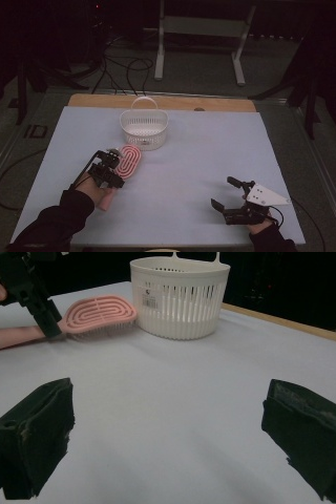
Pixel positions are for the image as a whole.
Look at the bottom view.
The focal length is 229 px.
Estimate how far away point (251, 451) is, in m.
0.189
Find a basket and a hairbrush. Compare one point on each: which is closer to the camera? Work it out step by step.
Basket: at (180, 299), depth ≈ 31.8 cm
Hairbrush: at (98, 314), depth ≈ 36.1 cm
Compare the depths: 31.8 < 36.1
Closer to the camera: basket
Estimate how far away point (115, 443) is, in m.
0.197
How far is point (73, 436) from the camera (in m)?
0.204
